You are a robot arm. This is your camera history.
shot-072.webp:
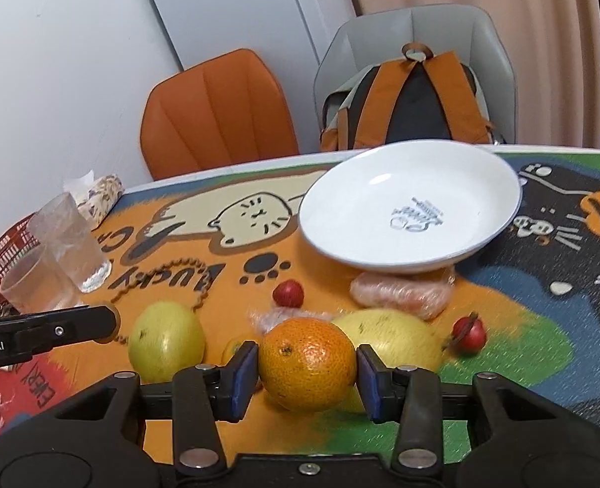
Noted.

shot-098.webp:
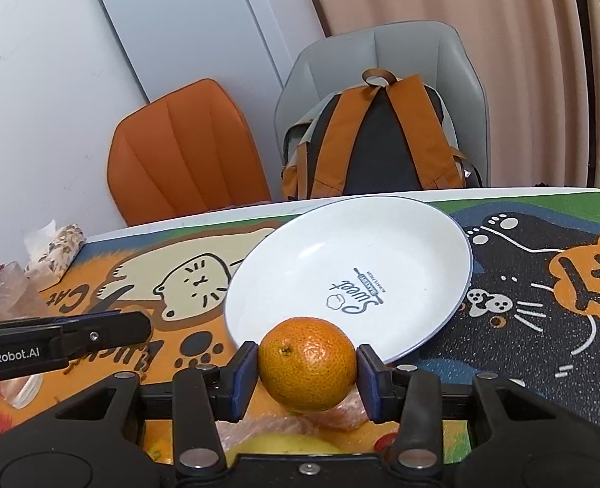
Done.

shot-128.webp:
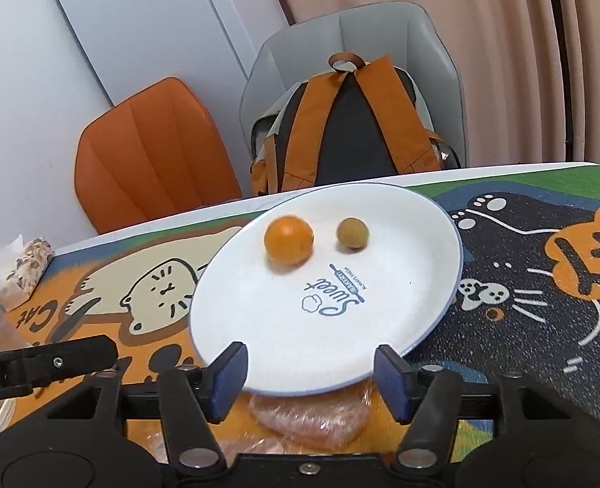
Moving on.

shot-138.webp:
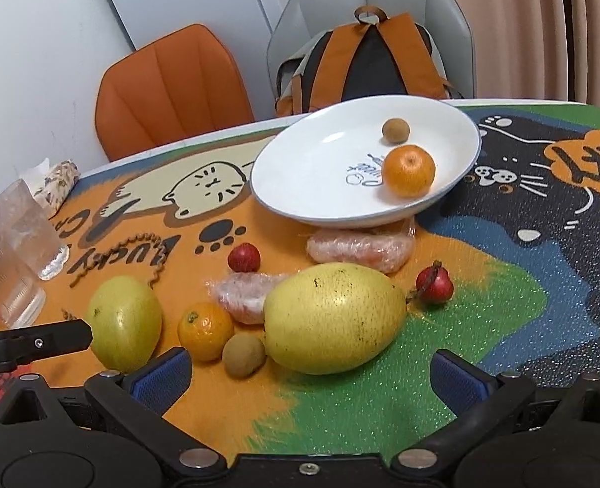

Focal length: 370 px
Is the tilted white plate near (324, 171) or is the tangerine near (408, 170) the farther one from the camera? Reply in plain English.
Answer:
As for the tilted white plate near (324, 171) and the tangerine near (408, 170), the farther away is the tilted white plate.
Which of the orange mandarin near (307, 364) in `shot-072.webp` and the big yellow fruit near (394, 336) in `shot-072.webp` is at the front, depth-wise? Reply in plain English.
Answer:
Of the orange mandarin near (307, 364) in `shot-072.webp` and the big yellow fruit near (394, 336) in `shot-072.webp`, the shallower in depth is the orange mandarin.
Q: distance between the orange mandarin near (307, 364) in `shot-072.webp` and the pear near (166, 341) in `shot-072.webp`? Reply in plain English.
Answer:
The real-world distance between the orange mandarin near (307, 364) in `shot-072.webp` and the pear near (166, 341) in `shot-072.webp` is approximately 0.170 m.
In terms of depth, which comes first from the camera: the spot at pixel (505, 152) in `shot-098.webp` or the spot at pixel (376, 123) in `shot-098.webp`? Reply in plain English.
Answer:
Comparing the spot at pixel (505, 152) in `shot-098.webp` with the spot at pixel (376, 123) in `shot-098.webp`, the nearer to the camera is the spot at pixel (376, 123) in `shot-098.webp`.
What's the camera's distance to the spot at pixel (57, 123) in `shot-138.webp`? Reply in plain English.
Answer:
The picture puts the spot at pixel (57, 123) in `shot-138.webp` at a depth of 0.863 m.
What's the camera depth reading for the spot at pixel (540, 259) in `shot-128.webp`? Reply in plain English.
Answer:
Looking through the camera, the spot at pixel (540, 259) in `shot-128.webp` is about 0.241 m away.
